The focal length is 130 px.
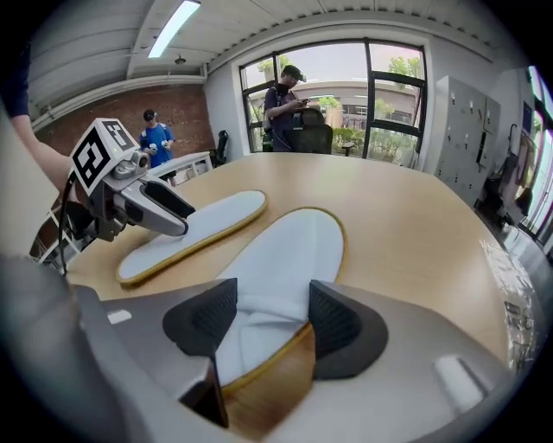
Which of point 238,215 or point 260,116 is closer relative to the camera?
point 238,215

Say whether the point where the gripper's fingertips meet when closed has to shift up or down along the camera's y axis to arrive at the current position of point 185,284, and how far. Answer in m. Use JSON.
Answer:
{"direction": "down", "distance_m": 0.026}

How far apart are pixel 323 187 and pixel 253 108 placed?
3297mm

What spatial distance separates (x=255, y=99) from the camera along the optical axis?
229.4cm

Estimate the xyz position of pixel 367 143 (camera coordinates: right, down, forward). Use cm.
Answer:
(155.1, -122.5, 172.3)

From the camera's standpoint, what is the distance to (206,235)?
16.4 centimetres

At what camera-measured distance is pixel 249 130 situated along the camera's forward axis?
280.9 cm

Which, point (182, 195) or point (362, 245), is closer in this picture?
point (362, 245)

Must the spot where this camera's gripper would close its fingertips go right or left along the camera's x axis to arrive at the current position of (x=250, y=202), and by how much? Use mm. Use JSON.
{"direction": "left", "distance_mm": 26}

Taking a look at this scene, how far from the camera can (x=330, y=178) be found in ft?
1.040

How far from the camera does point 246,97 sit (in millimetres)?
2318

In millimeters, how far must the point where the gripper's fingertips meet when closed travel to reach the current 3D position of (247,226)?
68

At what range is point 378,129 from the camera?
1.542 metres

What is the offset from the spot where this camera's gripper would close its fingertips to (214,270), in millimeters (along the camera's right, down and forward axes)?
(-61, 8, 29)

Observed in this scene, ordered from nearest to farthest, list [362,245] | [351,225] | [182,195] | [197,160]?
[362,245] < [351,225] < [182,195] < [197,160]

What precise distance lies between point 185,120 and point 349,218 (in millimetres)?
3900

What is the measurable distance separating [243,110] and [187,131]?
1.470 metres

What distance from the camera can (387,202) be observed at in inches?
8.19

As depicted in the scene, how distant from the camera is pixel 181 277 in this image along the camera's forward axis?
12.3 cm

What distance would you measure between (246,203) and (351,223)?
0.499 ft

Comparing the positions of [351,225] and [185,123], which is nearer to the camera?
[351,225]

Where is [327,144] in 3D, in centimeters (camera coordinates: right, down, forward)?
(43.0, -59.5, 94.2)

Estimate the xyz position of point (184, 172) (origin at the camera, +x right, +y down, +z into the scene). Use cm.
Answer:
(-222.3, -109.5, 276.2)

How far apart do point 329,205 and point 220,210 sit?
17.7cm

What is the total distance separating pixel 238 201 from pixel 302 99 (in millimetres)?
1418

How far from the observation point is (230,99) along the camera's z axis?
88.68 inches

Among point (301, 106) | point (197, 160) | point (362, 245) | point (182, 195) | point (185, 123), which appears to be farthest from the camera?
point (185, 123)
